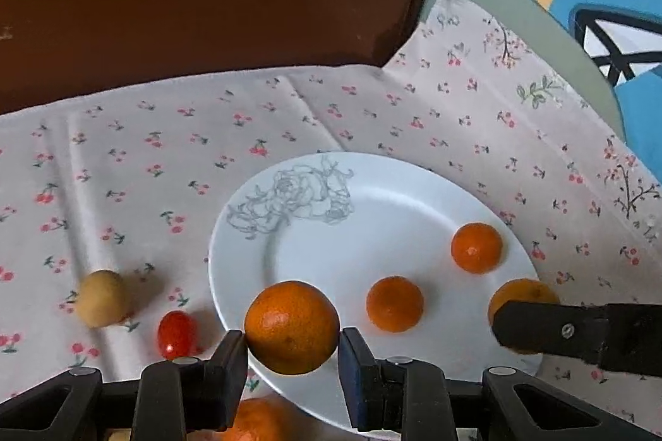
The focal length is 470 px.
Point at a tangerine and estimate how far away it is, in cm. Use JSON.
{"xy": [292, 326], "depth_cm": 13.9}
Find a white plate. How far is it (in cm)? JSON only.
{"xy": [378, 194], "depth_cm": 31.6}
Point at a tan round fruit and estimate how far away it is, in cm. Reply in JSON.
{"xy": [101, 298], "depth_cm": 21.0}
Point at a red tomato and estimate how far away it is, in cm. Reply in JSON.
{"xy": [175, 333], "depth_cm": 21.3}
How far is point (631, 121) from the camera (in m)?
0.268
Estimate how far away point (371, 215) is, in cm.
30.3
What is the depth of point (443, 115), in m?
0.412
